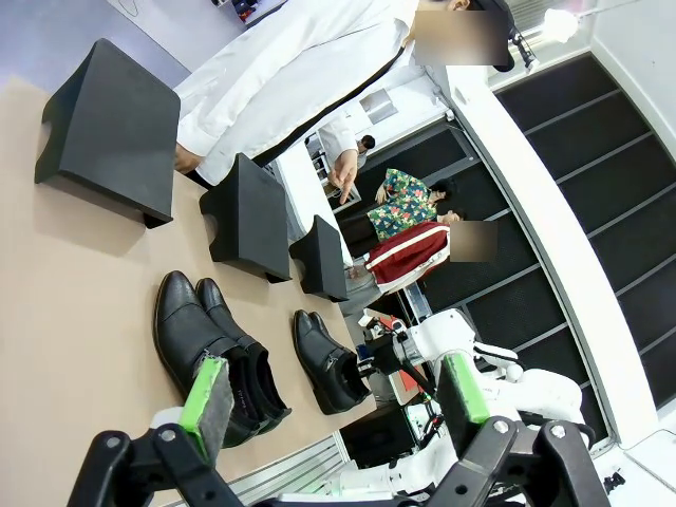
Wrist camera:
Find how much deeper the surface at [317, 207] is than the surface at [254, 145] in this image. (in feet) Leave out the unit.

2.7

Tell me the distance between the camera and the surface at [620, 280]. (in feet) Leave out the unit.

11.9

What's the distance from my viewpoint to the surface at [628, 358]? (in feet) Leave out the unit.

11.0

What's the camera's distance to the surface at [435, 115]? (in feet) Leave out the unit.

16.3

